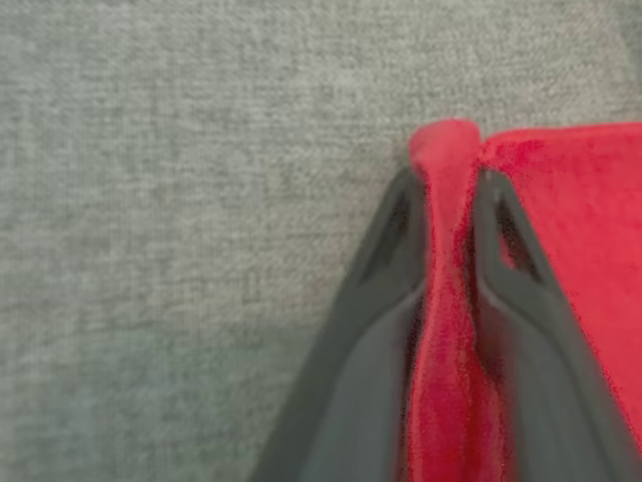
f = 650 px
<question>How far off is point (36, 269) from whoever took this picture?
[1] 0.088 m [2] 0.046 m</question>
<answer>[1] 0.088 m</answer>
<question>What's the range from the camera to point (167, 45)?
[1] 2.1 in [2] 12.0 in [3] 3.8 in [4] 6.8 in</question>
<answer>[3] 3.8 in</answer>
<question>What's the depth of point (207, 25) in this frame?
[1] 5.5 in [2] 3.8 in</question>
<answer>[2] 3.8 in</answer>
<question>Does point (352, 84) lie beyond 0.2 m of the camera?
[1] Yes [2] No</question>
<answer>[2] No</answer>
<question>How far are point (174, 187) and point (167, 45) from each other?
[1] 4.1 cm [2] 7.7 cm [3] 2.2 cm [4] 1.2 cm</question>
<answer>[3] 2.2 cm</answer>
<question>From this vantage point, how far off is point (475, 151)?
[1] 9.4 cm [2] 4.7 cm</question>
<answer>[1] 9.4 cm</answer>
